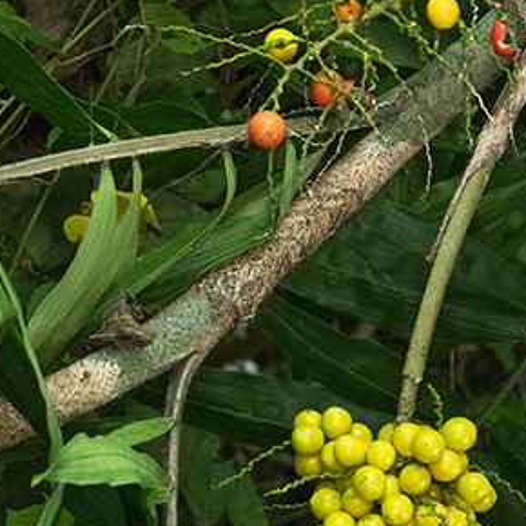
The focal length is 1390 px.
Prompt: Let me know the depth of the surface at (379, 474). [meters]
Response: 0.577 m.

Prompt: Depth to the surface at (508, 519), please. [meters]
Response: 0.750 m.

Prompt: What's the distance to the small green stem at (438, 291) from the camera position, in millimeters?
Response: 621 mm.

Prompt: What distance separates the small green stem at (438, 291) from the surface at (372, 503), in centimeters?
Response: 10.0 cm.

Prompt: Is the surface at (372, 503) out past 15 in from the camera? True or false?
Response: True.

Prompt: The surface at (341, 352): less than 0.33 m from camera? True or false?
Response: False.

